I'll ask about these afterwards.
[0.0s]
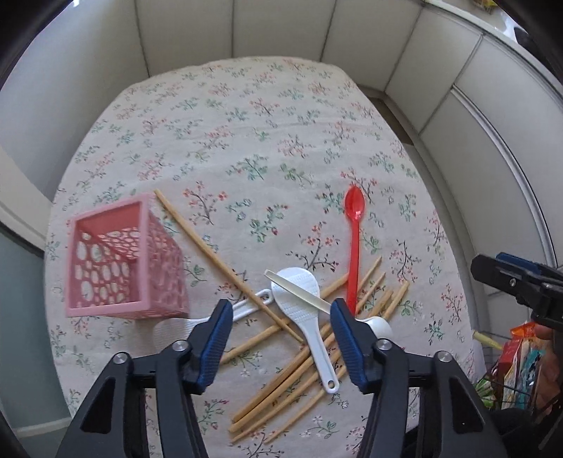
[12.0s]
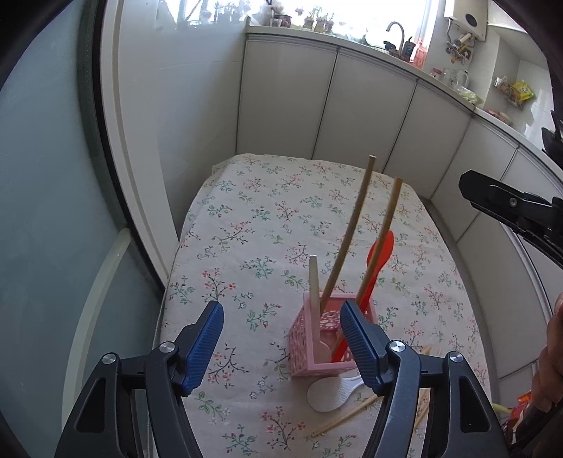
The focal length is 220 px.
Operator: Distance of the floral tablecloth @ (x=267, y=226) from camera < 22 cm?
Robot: no
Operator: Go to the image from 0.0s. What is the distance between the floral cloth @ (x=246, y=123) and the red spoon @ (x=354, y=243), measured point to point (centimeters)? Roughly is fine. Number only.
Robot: 25
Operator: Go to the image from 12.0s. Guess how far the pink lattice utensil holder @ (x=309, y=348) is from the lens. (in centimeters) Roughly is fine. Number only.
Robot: 17
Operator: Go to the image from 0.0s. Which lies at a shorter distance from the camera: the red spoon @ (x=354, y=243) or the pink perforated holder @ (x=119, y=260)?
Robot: pink perforated holder
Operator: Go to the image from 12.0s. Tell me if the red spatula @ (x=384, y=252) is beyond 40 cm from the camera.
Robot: no
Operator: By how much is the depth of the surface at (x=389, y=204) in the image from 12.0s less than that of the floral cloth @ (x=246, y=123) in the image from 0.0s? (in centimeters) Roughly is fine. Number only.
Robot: 12
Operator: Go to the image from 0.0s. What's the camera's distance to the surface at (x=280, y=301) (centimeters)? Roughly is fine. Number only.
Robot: 20
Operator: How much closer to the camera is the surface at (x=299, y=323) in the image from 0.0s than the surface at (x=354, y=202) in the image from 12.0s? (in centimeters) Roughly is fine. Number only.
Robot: 31
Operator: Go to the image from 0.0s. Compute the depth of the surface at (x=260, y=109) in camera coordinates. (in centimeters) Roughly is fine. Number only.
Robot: 32
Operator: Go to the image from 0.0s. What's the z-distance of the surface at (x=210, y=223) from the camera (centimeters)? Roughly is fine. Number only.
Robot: 23
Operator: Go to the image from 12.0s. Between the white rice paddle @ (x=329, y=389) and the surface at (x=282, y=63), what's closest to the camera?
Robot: white rice paddle @ (x=329, y=389)
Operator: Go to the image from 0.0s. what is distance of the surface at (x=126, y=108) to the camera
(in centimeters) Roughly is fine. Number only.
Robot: 30
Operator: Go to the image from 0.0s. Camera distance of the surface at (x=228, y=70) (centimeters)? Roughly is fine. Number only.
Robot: 36
